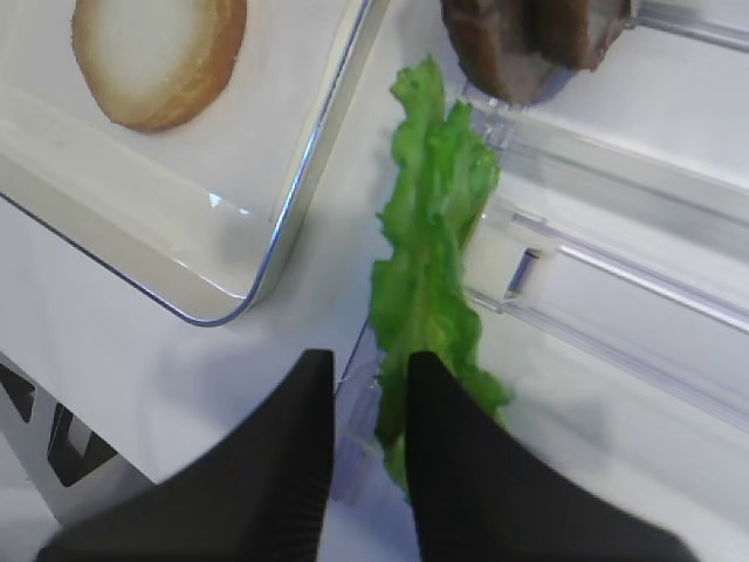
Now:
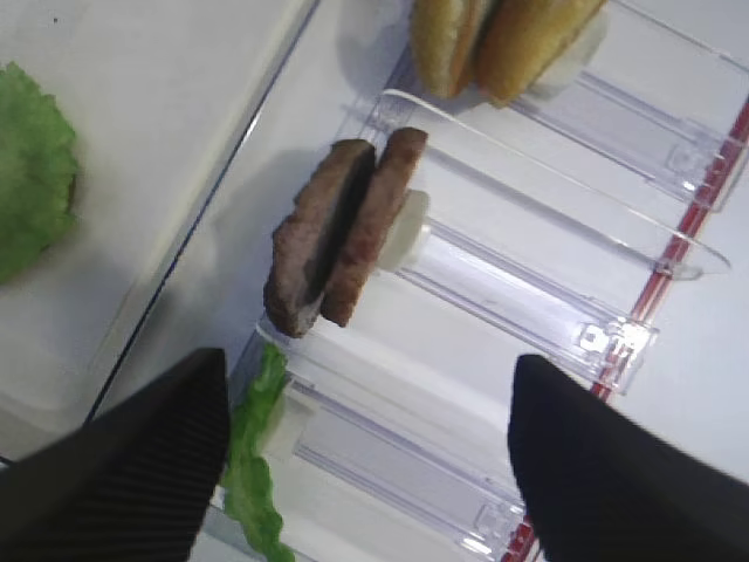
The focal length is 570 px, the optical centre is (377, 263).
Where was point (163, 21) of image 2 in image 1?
out of view
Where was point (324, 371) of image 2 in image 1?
[560, 197]
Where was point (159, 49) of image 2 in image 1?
out of view
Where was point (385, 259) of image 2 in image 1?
out of view
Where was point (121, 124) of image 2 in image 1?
out of view
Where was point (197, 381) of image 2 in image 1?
on the gripper
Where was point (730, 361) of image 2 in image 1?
out of view
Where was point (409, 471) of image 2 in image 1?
[713, 345]
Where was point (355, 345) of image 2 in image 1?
[607, 154]
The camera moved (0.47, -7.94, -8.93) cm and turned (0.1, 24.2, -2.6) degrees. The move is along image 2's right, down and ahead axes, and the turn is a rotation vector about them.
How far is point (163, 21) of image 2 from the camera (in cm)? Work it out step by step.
Same point in image 1: out of view, so can't triangulate
Depth: about 30.2 cm
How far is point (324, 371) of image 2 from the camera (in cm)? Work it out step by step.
Same point in image 1: (560, 197)
Lens distortion: small
With the camera's turn undone = (560, 197) rotated by (-0.1, -24.2, 2.6) degrees = (316, 203)
Shift in y = 203 - 371 = -168 px
Pixels from centre = 203 - 263 = -60 px
Depth = (focal length * move down - pixels from centre * move ahead) / shift = (570 * (-7.94) - (-60) * (-8.93)) / (-168) = (-4525.8 - 535.8) / (-168) = -5061.6 / (-168) = 30.1 cm
